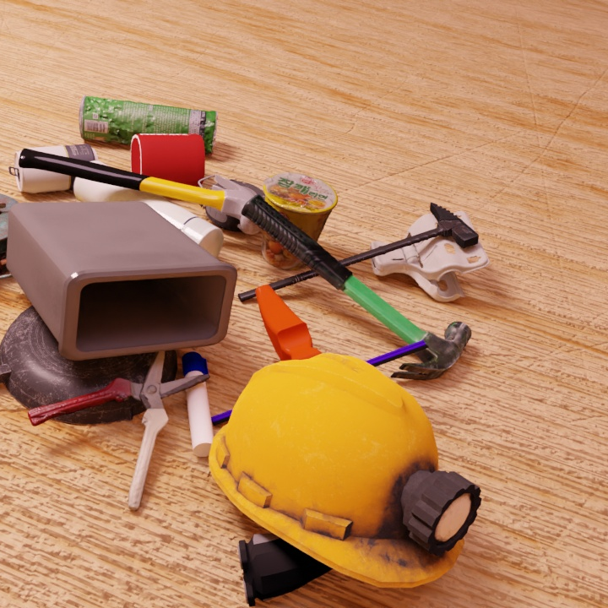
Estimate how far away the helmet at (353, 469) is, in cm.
70.4
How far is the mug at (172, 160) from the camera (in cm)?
118.1
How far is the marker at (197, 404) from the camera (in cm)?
83.1
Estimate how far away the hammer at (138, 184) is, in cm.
103.2
